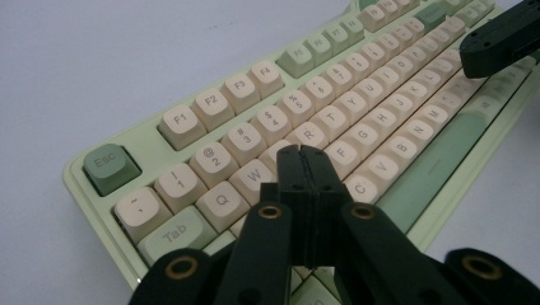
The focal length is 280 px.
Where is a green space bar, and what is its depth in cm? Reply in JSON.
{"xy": [405, 200], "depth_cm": 13.1}
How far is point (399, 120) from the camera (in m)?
0.161
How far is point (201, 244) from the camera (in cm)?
11.2
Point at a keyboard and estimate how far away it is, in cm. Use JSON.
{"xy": [362, 93], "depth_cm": 16.9}
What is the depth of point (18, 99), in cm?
18.5
